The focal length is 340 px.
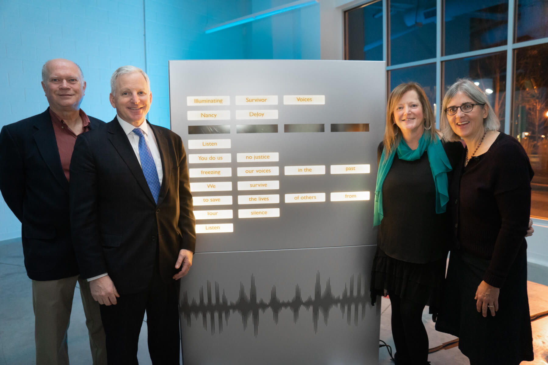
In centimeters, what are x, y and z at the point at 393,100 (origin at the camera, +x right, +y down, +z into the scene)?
(59, -40, 167)

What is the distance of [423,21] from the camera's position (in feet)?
17.7

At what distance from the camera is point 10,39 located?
4.51 meters

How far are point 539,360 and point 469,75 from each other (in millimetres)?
4121

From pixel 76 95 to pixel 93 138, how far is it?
1.19 feet

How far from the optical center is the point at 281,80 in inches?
71.7

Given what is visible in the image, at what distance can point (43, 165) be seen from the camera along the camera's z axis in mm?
1536

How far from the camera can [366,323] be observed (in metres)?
2.05

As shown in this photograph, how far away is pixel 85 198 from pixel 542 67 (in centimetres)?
527

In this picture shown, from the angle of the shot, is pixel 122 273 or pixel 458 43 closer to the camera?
pixel 122 273

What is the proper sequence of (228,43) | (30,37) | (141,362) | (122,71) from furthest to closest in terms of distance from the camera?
(228,43), (30,37), (141,362), (122,71)

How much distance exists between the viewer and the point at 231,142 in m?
1.83

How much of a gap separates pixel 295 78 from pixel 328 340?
154 cm

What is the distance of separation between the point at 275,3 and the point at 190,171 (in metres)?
5.91

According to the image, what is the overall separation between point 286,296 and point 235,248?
423 mm

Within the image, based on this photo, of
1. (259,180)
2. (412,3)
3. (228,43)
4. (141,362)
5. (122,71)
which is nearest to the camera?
(122,71)

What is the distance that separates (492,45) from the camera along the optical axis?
4.55 metres

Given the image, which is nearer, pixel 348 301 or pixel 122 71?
pixel 122 71

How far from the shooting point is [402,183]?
5.33 feet

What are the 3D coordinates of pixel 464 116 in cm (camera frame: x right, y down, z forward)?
(83, -29, 147)

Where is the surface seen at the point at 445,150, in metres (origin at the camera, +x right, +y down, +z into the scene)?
(0.83, -0.15, 1.62)

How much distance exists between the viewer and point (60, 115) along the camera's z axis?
1629 millimetres

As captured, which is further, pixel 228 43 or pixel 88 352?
pixel 228 43
